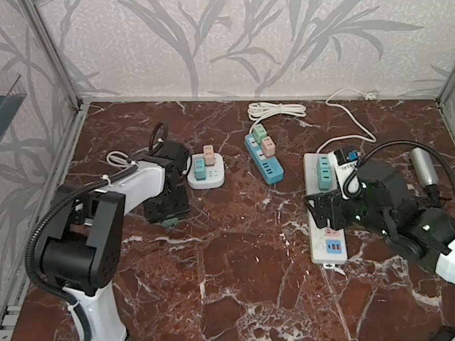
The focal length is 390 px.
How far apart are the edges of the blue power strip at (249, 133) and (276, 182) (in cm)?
16.7
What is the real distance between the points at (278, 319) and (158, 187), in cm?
39.9
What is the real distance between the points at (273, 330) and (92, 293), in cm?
44.8
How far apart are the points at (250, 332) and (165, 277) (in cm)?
22.6
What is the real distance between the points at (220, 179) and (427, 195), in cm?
54.7
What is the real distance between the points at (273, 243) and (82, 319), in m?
0.492
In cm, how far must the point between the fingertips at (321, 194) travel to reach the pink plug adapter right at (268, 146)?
26.9
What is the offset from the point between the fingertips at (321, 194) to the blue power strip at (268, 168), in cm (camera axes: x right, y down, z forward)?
-9.3, -3.2, 24.3
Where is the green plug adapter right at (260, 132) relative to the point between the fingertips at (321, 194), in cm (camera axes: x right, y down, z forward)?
-11.6, -12.9, 26.5
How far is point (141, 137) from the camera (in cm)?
116.2
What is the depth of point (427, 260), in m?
0.550
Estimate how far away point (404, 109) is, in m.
1.237
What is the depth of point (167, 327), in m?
0.822
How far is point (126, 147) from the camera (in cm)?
113.6
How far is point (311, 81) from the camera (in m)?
1.249
